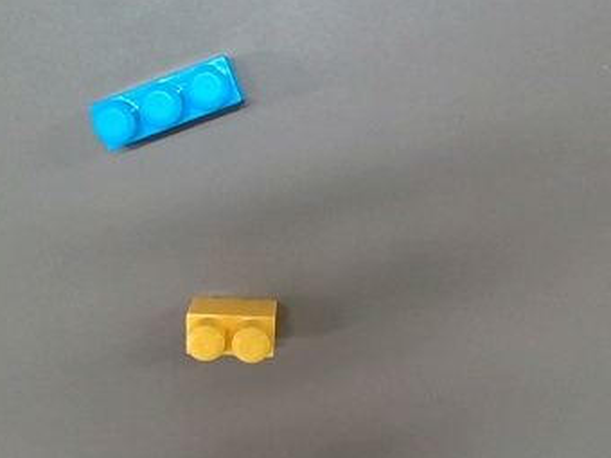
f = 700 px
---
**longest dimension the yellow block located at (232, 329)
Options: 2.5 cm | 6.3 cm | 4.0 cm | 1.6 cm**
6.3 cm

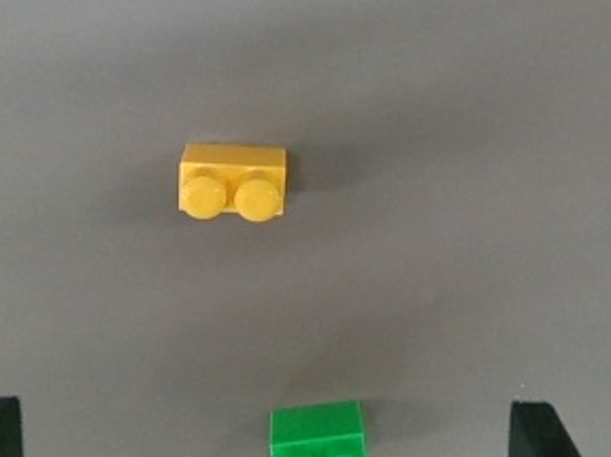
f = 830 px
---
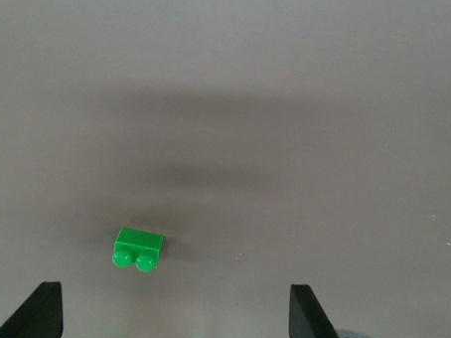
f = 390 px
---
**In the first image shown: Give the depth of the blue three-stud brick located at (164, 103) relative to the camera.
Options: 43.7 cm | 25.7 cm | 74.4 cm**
43.7 cm

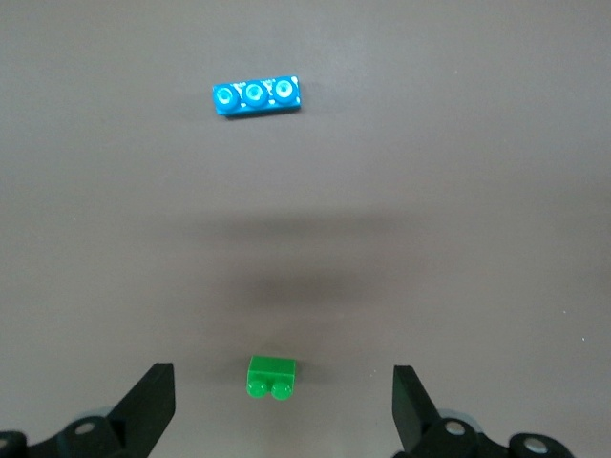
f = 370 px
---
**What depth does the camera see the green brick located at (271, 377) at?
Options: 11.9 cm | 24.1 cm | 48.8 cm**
48.8 cm

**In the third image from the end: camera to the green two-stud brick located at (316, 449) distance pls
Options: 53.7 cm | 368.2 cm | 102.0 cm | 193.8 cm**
53.7 cm

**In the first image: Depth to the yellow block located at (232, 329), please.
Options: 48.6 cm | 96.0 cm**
48.6 cm

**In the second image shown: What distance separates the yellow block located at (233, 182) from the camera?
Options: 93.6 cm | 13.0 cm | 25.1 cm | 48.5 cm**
48.5 cm

